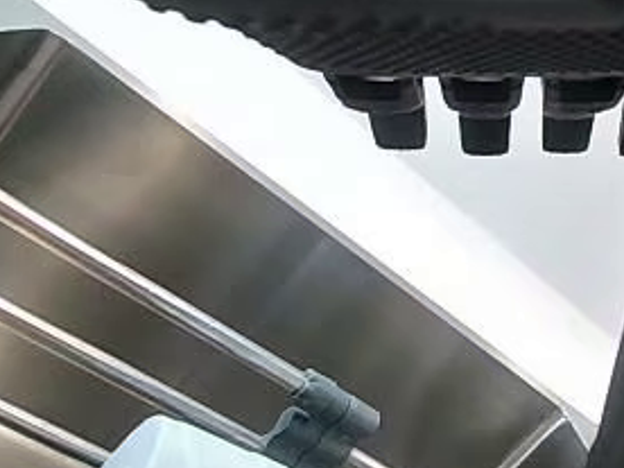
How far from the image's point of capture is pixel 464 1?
51mm

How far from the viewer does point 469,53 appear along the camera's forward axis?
0.07 metres

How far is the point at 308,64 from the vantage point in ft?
0.26

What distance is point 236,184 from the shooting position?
0.38 m

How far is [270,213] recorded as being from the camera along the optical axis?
382mm

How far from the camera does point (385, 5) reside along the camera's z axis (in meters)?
0.05

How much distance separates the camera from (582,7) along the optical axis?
4.9 centimetres

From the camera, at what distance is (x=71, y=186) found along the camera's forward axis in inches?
14.41
